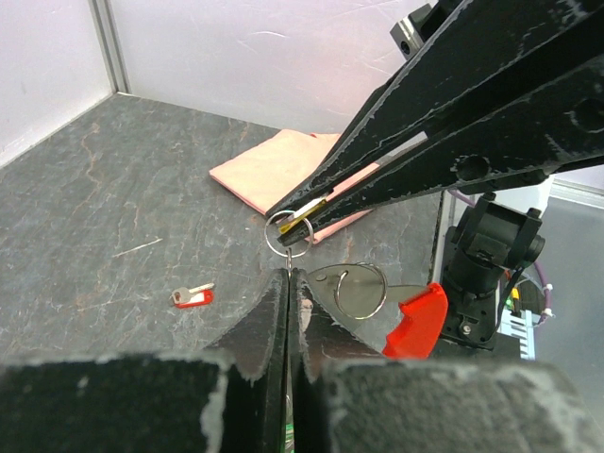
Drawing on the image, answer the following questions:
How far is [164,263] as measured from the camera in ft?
1.79

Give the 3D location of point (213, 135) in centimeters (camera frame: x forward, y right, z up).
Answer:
(77.6, -16.9, 17.4)

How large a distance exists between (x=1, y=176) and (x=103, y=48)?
1.165 feet

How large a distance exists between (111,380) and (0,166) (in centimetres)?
81.2

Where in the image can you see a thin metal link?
[289, 257]

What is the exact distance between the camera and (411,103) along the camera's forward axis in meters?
0.12

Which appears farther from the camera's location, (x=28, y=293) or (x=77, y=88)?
(x=77, y=88)

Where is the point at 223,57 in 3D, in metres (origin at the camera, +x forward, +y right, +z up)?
(0.789, -0.154, 0.330)

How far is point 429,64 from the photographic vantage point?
11.2cm

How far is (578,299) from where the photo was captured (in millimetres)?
548

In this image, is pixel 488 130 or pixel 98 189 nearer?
pixel 488 130

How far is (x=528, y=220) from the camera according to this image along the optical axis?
42.4 centimetres

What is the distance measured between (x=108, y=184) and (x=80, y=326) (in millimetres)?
266

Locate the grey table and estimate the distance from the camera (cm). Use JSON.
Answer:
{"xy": [30, 236], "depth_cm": 56.4}

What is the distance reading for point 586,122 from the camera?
0.306 feet

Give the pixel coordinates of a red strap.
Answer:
(417, 321)

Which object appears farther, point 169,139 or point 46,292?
point 169,139

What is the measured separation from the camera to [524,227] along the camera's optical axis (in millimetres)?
427

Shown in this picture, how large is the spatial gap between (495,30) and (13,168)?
777 mm

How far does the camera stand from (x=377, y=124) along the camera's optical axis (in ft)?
0.42
